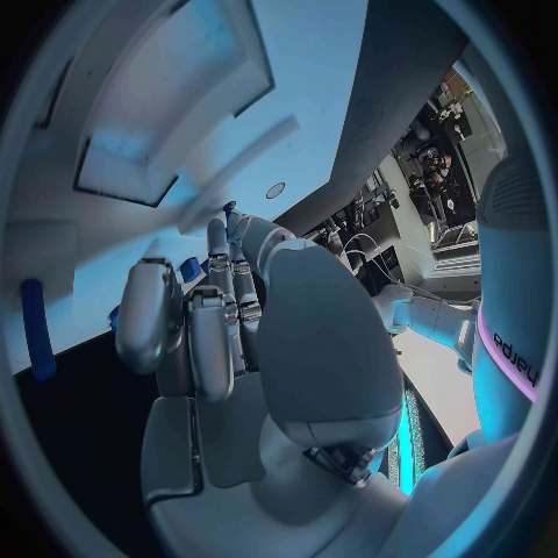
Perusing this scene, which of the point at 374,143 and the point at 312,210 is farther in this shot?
the point at 312,210

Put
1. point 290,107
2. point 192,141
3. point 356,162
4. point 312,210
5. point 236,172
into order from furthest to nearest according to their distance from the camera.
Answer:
point 312,210, point 356,162, point 236,172, point 290,107, point 192,141

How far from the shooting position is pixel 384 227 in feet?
4.144

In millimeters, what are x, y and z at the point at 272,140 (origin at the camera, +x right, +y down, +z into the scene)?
(-1, -72, 87)

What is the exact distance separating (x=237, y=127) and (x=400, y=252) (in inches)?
127.46

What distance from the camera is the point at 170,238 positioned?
11.6cm

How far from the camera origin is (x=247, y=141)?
0.264ft

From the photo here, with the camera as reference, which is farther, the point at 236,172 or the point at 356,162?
the point at 356,162

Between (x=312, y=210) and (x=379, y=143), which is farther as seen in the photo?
(x=312, y=210)

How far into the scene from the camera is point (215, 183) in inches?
3.75

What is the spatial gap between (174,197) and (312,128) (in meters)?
0.107

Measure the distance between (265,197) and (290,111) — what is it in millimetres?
79

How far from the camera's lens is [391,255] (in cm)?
225.4

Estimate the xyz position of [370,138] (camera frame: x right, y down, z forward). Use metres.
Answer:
(0.133, -0.155, 0.161)

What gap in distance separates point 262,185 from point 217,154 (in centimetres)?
5.4

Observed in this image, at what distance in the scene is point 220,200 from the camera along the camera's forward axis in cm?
11.0

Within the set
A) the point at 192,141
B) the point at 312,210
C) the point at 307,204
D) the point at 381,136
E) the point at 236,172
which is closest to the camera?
the point at 192,141

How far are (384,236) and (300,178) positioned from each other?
152.8 centimetres

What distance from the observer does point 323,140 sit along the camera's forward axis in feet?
0.391

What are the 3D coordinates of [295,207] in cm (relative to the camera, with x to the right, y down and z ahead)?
(3.7, -9.9, 26.4)

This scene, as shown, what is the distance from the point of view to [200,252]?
174 mm

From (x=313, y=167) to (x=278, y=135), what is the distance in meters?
0.088

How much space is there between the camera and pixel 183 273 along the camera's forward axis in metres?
0.165
